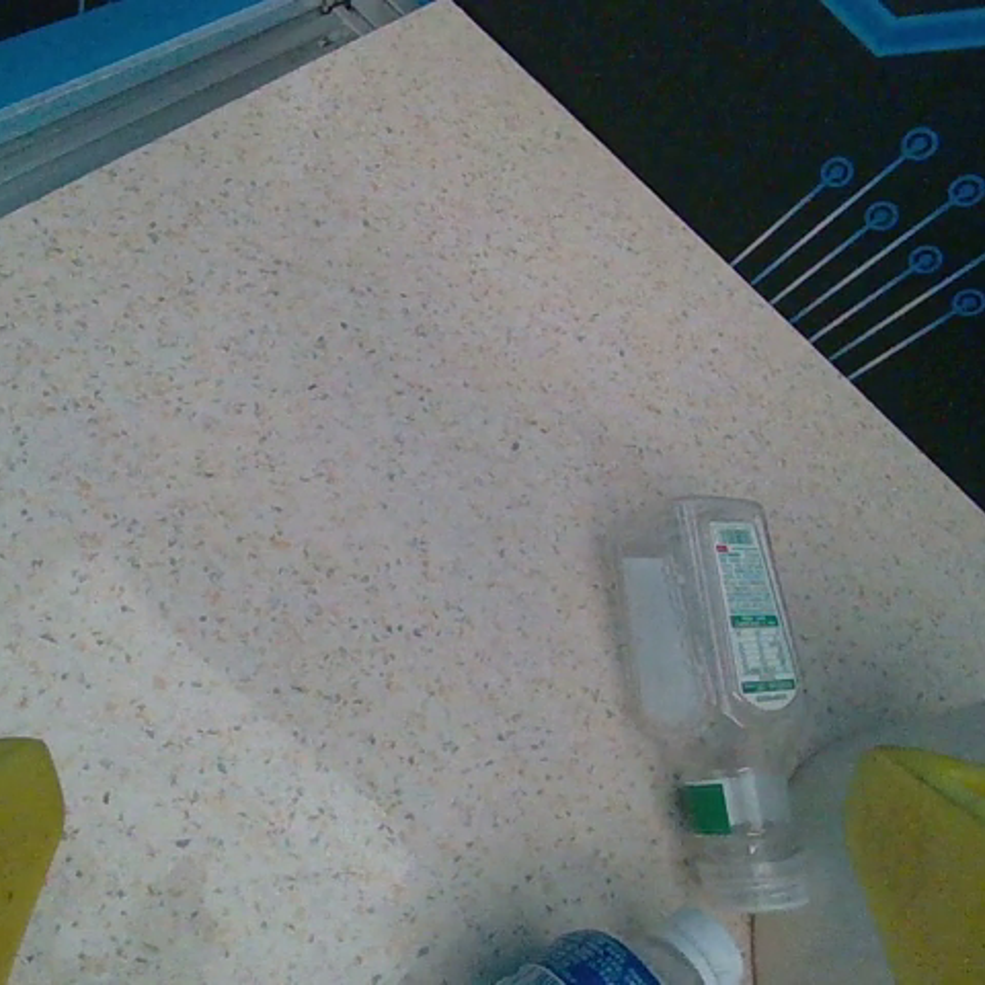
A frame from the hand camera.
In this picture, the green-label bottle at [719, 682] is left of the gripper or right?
right

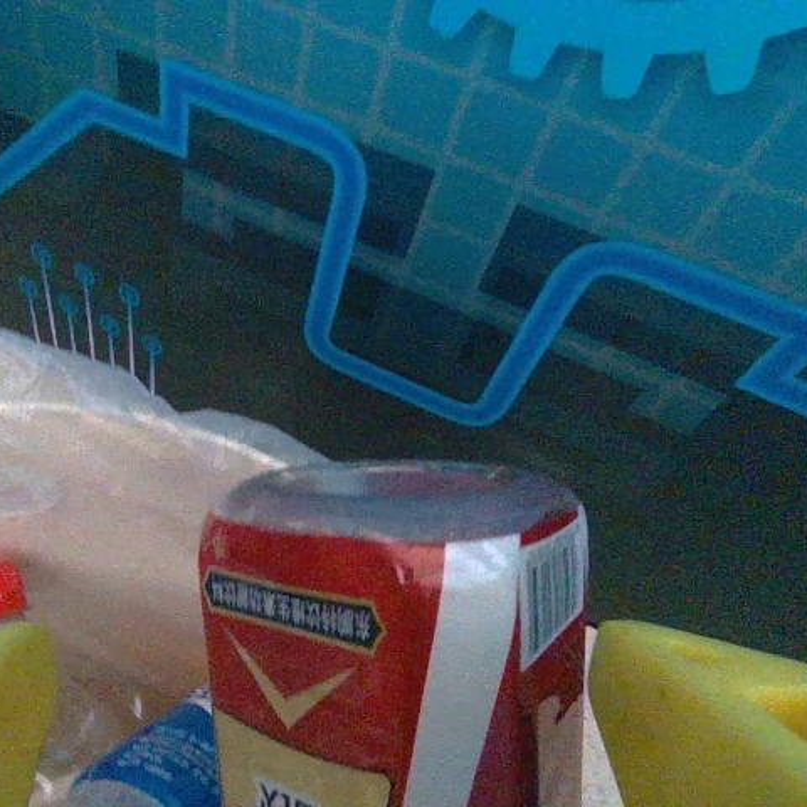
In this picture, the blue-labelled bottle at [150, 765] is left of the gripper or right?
left

